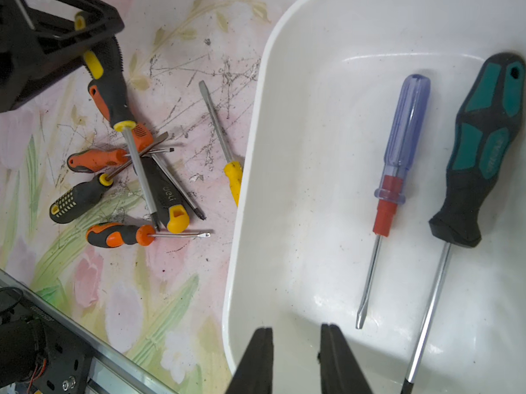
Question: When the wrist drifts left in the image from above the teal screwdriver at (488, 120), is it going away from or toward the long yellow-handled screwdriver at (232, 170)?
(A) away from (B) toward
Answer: (B)

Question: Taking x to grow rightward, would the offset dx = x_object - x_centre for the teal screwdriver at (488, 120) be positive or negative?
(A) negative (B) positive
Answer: (B)

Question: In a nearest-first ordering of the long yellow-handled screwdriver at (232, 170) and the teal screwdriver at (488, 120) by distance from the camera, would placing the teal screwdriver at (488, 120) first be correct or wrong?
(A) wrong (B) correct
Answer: (B)

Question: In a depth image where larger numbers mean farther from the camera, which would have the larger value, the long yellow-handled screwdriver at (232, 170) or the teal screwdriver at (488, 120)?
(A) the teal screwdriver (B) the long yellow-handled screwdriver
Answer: (B)

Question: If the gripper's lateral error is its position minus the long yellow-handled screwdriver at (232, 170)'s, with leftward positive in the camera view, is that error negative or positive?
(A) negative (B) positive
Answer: (A)

